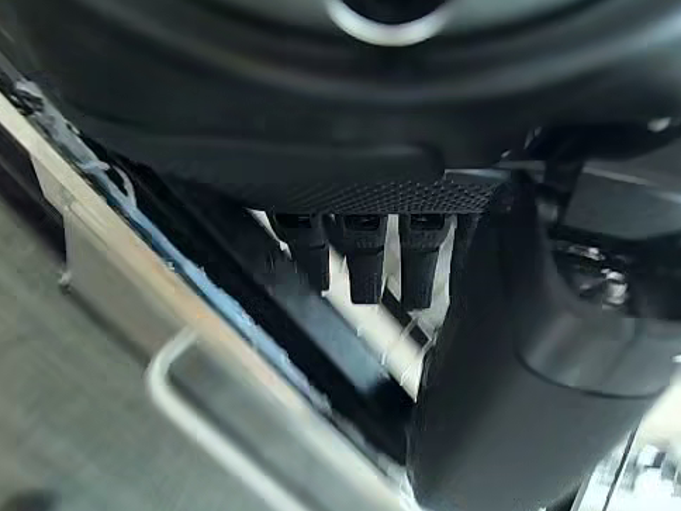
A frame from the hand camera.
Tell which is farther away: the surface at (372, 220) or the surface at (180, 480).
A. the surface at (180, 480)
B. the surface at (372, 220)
A
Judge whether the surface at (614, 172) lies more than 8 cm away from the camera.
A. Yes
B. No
B
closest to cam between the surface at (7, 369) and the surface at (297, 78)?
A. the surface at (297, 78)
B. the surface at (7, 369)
A
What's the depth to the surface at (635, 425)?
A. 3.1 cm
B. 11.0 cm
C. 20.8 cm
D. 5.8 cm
D
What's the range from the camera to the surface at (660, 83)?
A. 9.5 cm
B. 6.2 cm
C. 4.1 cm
C
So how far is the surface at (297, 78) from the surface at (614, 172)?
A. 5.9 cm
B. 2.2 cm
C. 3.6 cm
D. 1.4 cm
C
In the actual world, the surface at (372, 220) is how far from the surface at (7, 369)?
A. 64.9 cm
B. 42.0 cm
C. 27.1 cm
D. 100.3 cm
A
